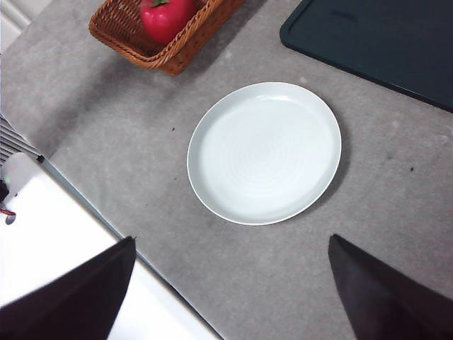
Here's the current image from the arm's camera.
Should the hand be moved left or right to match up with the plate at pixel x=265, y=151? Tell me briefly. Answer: The answer is right.
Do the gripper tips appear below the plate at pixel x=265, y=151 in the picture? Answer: Yes.
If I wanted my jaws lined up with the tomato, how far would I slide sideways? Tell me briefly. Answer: It comes to 9.7 centimeters left.
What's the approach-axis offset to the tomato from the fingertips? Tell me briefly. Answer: The tomato is 40.5 centimeters ahead.
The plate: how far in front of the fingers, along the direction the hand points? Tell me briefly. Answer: The plate is 26.6 centimeters ahead.
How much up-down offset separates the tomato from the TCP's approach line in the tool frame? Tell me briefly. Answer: Around 10.9 centimeters up, I think.
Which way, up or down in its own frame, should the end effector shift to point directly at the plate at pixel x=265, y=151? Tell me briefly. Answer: It's down.
